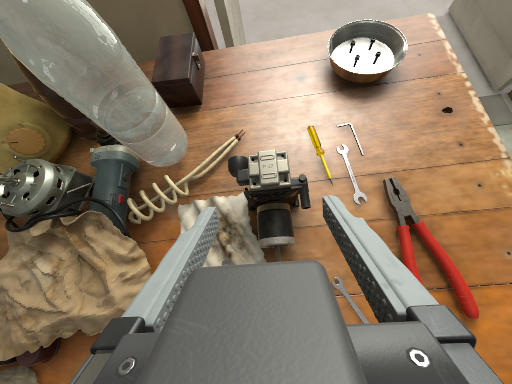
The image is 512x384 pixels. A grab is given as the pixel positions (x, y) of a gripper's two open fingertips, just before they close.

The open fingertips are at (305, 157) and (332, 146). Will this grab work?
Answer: Yes

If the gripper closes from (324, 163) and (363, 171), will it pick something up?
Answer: No

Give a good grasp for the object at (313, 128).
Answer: [[310, 157], [329, 151]]

